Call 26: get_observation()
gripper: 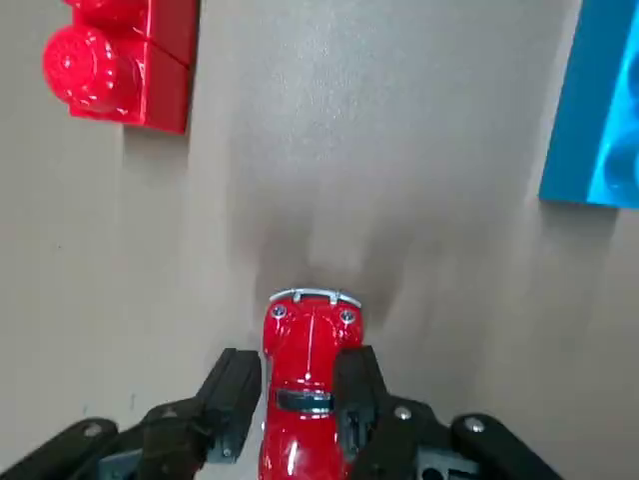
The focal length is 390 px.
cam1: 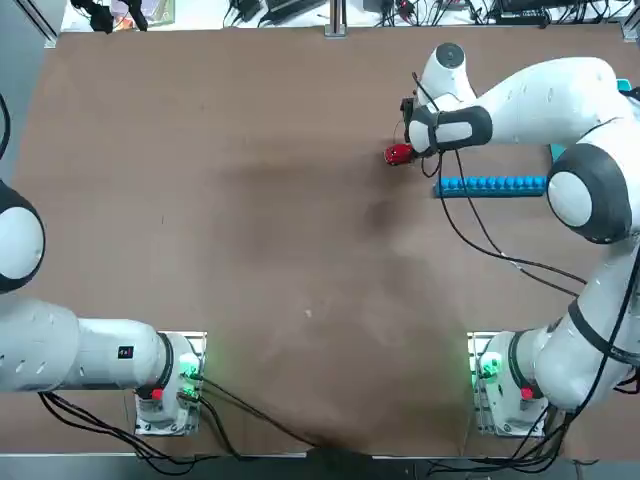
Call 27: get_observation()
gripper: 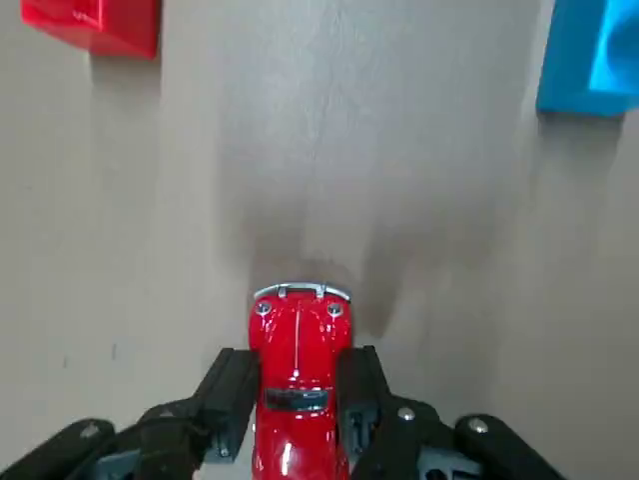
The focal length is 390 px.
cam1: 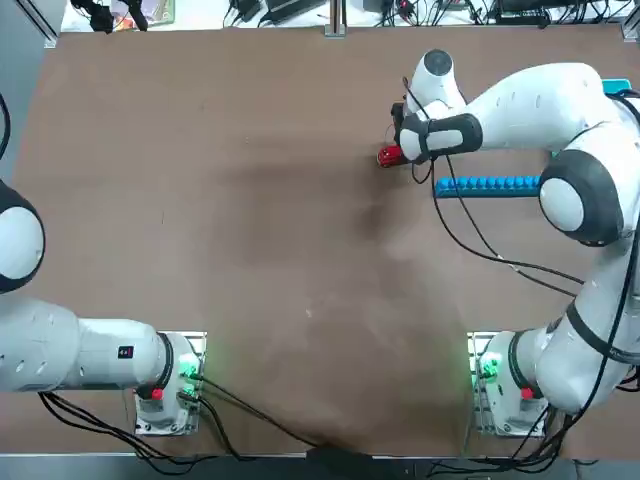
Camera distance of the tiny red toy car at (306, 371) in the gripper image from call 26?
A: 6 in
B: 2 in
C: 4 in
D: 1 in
A
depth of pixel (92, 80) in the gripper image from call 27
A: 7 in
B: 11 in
A
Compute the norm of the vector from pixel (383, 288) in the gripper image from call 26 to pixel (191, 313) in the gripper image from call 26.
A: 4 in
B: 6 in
A
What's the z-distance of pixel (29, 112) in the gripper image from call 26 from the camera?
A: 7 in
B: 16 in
A
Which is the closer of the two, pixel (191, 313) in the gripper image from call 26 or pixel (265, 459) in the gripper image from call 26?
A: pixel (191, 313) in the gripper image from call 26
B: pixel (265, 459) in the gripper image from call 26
B
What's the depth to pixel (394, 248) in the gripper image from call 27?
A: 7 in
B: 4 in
A
